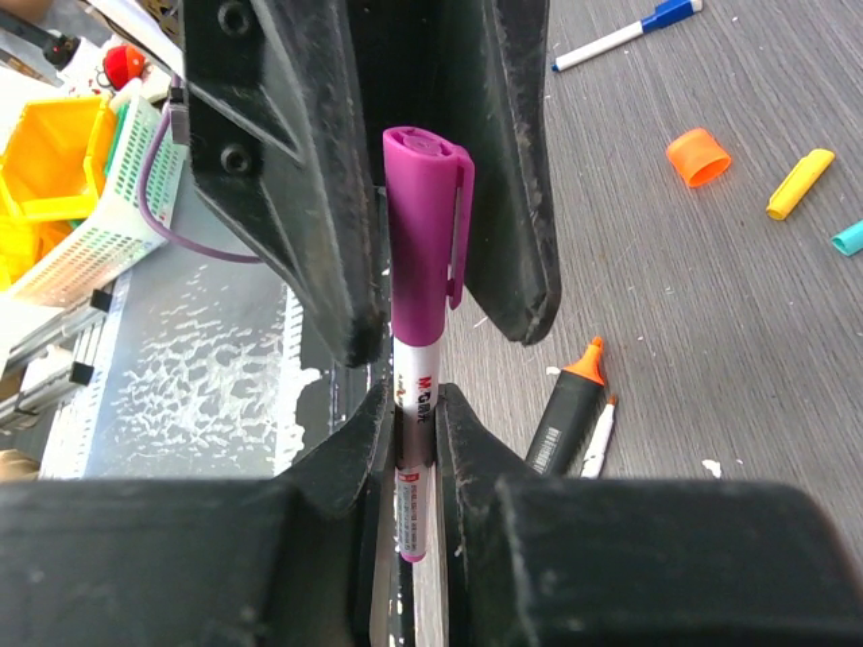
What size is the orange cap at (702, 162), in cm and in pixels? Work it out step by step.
Physical span ≈ 3.3 cm
Edge pixels: (681, 136), (714, 177)
Apparent span = sqrt((714 - 681)^2 + (177 - 136)^2) = 53 px
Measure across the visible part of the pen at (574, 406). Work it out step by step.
Physical span ≈ 2.5 cm
Edge pixels: (551, 397), (592, 414)
Apparent span = sqrt((592 - 551)^2 + (414 - 397)^2) = 44 px
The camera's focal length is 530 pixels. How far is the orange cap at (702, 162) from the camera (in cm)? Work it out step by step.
Depth = focal length * physical span / apparent span = 530 * 3.3 / 53 = 33.0 cm
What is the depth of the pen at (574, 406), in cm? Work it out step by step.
Depth = focal length * physical span / apparent span = 530 * 2.5 / 44 = 30.1 cm
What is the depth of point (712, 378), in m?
0.288
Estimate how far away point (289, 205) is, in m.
0.109
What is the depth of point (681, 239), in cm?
32.7
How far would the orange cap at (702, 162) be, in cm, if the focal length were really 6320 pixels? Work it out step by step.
Depth = focal length * physical span / apparent span = 6320 * 3.3 / 53 = 393.5 cm
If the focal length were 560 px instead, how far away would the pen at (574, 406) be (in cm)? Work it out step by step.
Depth = focal length * physical span / apparent span = 560 * 2.5 / 44 = 31.8 cm
